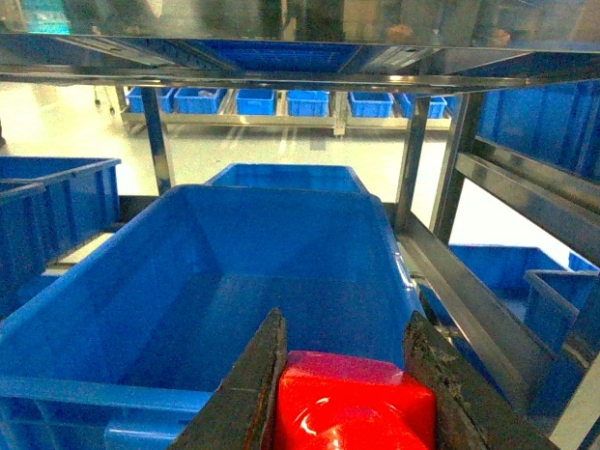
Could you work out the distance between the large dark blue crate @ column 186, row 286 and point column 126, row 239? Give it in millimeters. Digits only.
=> 207
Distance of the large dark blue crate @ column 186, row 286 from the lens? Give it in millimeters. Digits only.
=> 641
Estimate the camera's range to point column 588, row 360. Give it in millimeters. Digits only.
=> 326
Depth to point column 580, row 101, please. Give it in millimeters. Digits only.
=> 640
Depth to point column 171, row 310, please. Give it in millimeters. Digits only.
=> 578
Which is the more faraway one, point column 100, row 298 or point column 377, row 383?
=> point column 100, row 298
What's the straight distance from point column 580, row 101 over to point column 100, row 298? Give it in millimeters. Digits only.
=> 767
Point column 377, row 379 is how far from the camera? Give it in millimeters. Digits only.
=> 78
